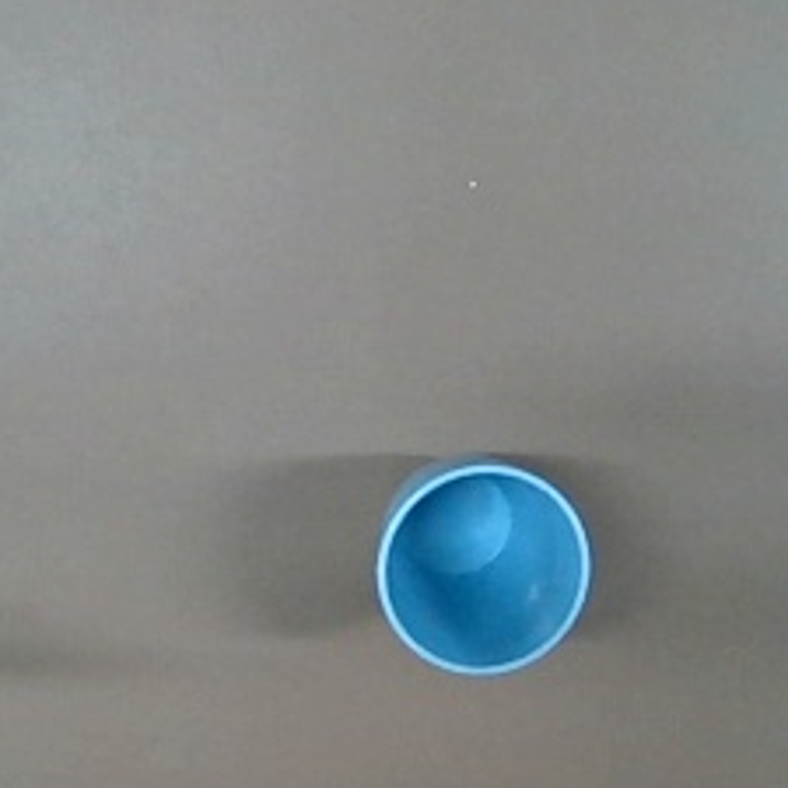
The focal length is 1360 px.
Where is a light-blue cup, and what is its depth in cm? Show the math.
Pixel: (481, 551)
Endpoints: (379, 567), (590, 567)
Apparent size = 590 − 379 = 211 px
Real size ≈ 8.9 cm
Distance from the camera = focal length × real size / apparent size = 1360 × 8.9 / 211 = 57.4 cm
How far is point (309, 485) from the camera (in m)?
0.604
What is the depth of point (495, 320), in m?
0.590
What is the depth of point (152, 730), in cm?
62.4
